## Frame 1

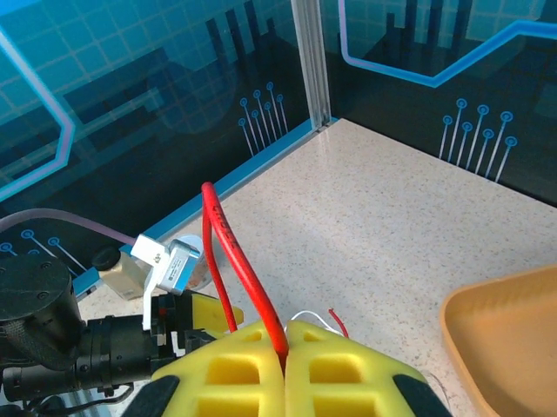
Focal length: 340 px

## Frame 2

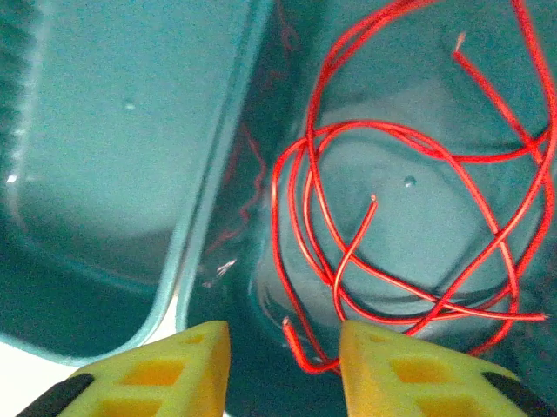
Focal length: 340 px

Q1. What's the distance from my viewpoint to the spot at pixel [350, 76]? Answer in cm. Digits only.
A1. 17.7

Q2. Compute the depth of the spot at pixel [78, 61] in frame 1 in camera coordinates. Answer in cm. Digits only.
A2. 49.4

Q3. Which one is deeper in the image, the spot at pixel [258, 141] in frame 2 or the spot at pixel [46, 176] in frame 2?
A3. spot at pixel [46, 176] in frame 2

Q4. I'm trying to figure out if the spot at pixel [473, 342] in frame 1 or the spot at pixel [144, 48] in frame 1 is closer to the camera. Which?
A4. spot at pixel [473, 342] in frame 1

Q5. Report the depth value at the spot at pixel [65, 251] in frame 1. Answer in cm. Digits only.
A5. 62.0

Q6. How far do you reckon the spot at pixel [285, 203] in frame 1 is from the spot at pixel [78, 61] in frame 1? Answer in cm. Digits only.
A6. 40.8

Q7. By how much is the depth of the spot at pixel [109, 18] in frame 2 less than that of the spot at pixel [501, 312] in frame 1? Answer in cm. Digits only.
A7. 24.8

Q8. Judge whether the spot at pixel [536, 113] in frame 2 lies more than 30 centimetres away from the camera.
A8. No

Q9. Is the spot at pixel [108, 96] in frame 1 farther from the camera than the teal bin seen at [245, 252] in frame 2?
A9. Yes

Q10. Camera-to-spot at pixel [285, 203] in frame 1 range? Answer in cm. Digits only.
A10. 66.9

